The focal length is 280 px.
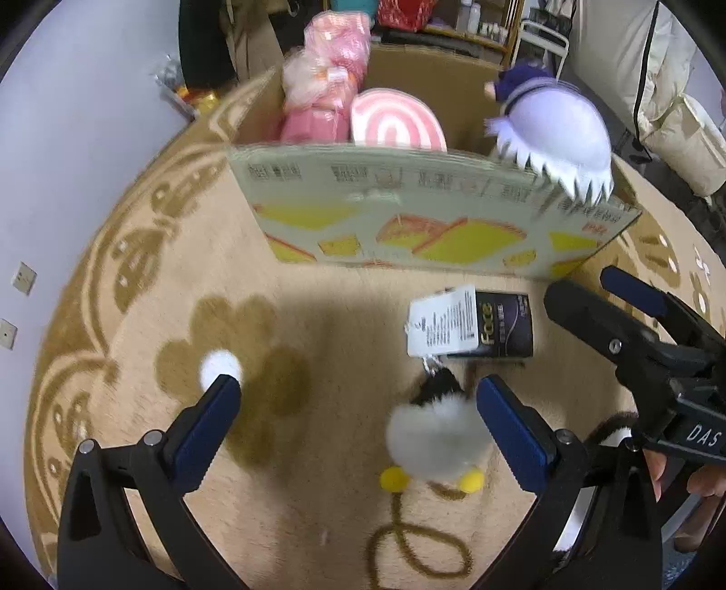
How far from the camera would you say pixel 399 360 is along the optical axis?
0.584ft

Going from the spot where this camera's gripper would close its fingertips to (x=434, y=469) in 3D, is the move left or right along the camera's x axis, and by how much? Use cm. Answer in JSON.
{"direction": "right", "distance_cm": 3.9}

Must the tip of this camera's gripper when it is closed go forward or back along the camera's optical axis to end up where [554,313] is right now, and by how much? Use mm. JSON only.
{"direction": "back", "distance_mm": 38}

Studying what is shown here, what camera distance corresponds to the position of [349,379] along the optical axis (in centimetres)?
17.3

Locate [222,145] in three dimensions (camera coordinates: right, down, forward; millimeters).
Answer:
(-173, -190, 285)

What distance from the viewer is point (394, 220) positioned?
0.485 feet

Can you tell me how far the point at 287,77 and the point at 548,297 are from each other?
19.8 cm

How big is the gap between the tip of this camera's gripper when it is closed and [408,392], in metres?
0.057

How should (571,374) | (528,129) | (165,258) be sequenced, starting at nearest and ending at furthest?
(528,129), (571,374), (165,258)

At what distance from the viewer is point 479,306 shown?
17.1cm

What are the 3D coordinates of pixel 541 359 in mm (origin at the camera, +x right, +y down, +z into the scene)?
(139, 49, 177)

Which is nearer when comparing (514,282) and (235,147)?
(235,147)

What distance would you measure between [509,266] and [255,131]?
192 millimetres

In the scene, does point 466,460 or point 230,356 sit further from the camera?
point 230,356

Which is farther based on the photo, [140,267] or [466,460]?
[140,267]

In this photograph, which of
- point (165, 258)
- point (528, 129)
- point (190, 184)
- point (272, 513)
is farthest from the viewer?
point (190, 184)

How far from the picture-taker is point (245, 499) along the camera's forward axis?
0.134m

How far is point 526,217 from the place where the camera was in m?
0.131

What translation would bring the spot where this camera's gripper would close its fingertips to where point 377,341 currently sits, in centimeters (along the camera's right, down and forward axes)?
(1.2, -0.5, 5.2)

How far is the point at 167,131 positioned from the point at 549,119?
132.4 cm

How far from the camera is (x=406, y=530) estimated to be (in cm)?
13.0

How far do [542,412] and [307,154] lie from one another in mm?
220

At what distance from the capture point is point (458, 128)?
220 mm

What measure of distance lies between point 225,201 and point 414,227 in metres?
0.180

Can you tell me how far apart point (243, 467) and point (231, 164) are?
0.572 feet

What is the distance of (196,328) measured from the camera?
0.182 metres

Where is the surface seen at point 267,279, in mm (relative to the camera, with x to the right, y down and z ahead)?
(-68, -12, 199)
